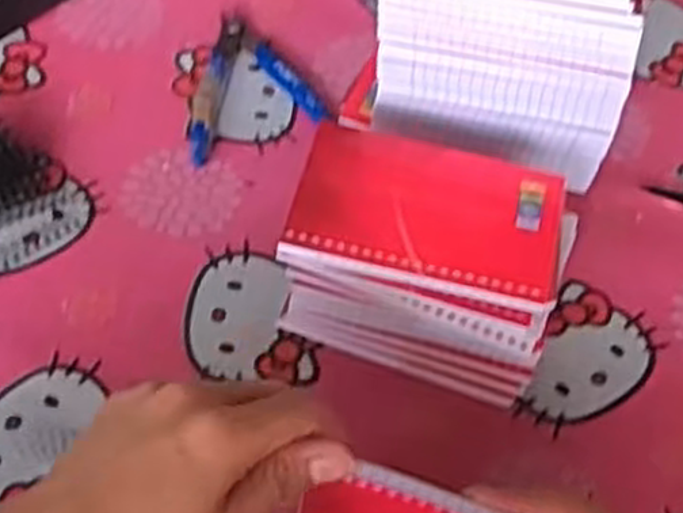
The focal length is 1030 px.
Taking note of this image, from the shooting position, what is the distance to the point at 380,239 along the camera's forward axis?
0.500 m

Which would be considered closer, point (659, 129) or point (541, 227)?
point (541, 227)

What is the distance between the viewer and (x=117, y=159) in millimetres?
613

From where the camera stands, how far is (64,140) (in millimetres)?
618

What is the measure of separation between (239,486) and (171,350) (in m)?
0.169

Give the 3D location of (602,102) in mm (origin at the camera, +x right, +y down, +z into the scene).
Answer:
(138, -81, 541)

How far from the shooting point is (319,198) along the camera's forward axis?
50.9 centimetres

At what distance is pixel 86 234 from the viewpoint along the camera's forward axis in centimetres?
58.5

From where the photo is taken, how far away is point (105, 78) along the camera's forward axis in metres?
0.648

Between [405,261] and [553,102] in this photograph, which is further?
[553,102]

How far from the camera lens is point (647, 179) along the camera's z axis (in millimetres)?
621

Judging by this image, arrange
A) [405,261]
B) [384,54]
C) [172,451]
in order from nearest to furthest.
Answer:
1. [172,451]
2. [405,261]
3. [384,54]

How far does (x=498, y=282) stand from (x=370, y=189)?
0.258ft

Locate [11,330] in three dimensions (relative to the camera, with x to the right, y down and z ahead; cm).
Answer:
(-17.5, 3.9, 55.1)

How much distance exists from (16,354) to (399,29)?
262 mm

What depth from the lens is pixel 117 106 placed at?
2.087 feet

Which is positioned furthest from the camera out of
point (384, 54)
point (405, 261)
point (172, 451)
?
point (384, 54)

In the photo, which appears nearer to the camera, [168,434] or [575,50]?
[168,434]

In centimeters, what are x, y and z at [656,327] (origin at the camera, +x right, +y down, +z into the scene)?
(17.5, 3.9, 57.1)

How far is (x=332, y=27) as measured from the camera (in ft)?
2.211

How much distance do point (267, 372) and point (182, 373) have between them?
4.5 cm

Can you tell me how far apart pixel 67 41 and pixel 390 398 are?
31.5 cm

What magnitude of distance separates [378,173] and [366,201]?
20mm
